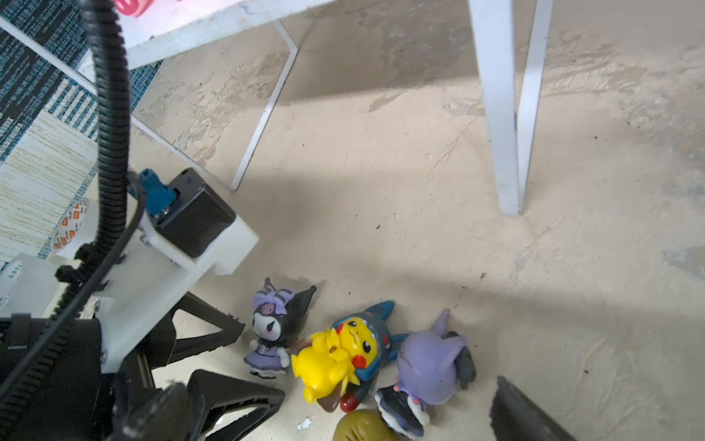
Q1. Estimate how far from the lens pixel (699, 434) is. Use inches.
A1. 5.4 in

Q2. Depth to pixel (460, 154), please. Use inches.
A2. 9.6 in

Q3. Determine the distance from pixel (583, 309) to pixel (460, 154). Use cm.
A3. 12.3 cm

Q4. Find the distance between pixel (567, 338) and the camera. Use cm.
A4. 16.9 cm

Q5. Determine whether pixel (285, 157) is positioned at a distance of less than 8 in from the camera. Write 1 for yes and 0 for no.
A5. 0

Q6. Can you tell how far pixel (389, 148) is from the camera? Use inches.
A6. 10.9 in

